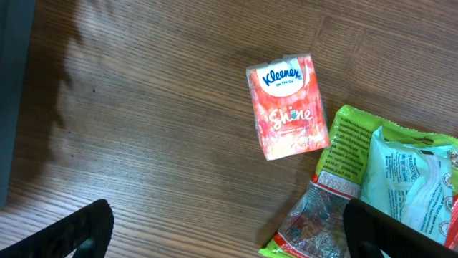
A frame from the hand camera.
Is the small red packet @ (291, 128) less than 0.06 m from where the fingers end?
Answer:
No
